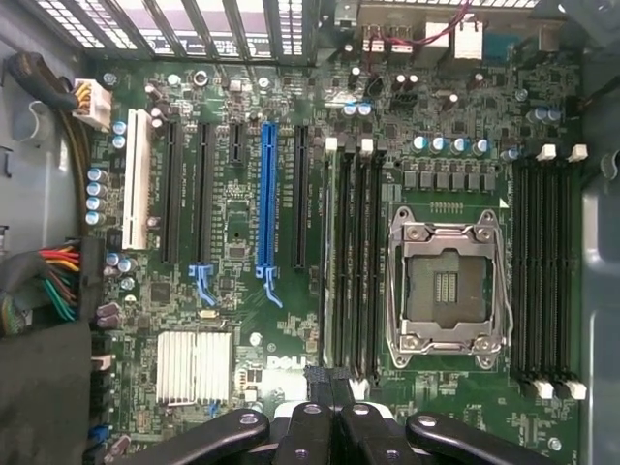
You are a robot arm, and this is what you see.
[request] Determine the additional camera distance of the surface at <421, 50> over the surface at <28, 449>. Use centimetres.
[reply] 6.2
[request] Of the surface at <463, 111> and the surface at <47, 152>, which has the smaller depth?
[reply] surface at <47, 152>
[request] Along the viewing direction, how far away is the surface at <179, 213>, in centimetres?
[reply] 24.8
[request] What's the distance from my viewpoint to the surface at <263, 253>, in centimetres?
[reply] 24.1
